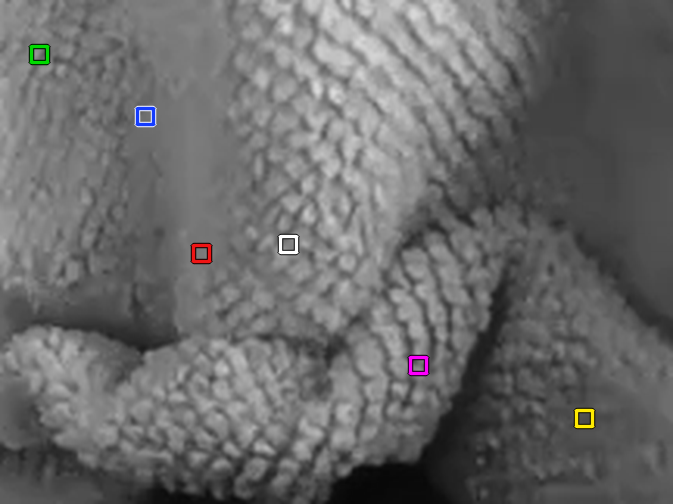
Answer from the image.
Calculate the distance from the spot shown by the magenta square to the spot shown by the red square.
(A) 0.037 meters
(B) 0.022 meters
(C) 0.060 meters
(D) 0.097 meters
B
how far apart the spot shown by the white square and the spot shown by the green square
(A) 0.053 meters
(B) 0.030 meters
B
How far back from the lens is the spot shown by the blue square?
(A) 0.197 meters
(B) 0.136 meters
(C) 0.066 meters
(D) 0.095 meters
D
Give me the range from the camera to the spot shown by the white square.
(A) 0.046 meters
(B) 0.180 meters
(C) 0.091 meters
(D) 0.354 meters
C
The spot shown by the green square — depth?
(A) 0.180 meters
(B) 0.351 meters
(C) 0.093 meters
C
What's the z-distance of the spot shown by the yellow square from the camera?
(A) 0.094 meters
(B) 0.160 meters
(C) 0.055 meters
A
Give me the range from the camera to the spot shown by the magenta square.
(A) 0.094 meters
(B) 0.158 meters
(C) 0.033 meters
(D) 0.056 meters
A
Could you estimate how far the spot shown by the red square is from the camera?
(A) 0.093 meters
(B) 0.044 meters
A
